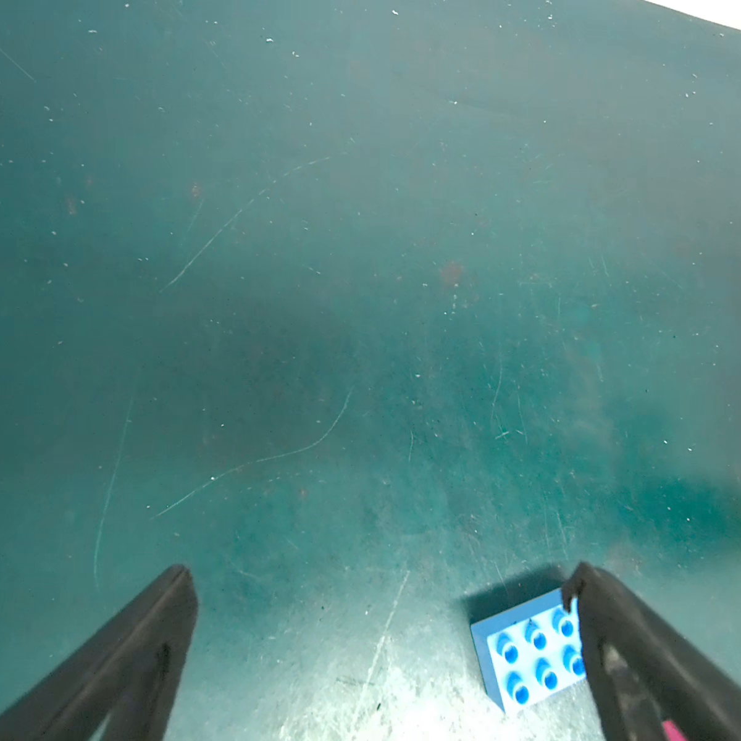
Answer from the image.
For a straight-on approach to the long blue plastic brick, shift the end effector 6.7 cm to the right and 10.9 cm down.
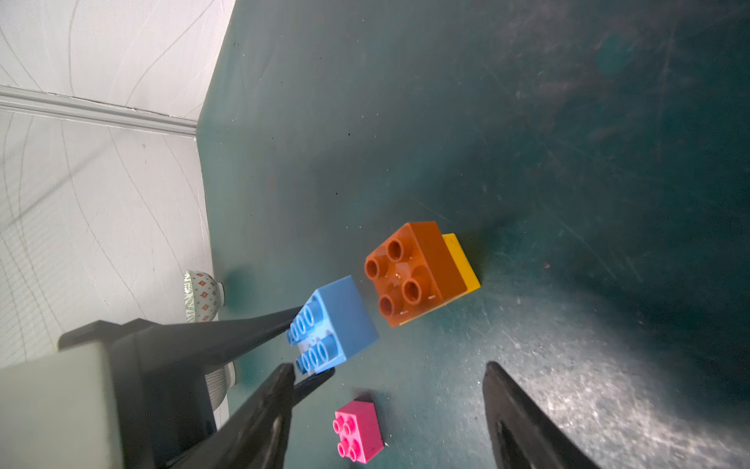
For a straight-on approach to the orange square brick seen at (x=412, y=272), shift the end effector 1.2 cm to the right and 2.9 cm up.
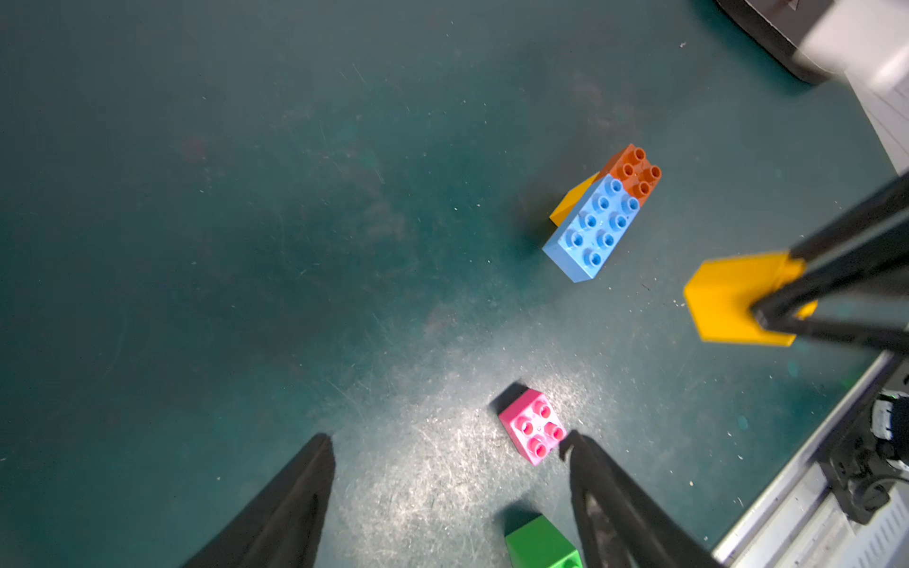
For a straight-on approach to the green brick seen at (x=538, y=545), shift the end effector 5.4 cm to the right and 13.9 cm down.
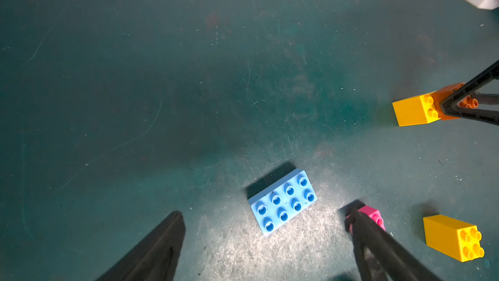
For a straight-on approach to the yellow brick seen at (x=452, y=236), shift the end effector 20.9 cm to the right and 12.0 cm down.
